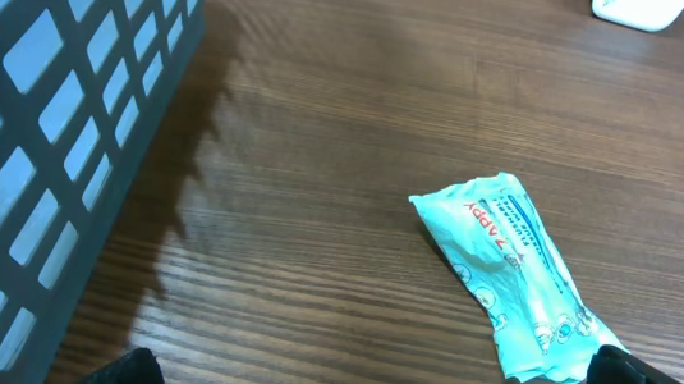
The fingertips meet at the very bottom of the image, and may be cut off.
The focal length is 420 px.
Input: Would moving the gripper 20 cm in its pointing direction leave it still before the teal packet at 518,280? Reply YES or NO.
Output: NO
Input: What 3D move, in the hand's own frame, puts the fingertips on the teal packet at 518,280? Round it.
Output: 7 cm right / 4 cm down / 10 cm forward
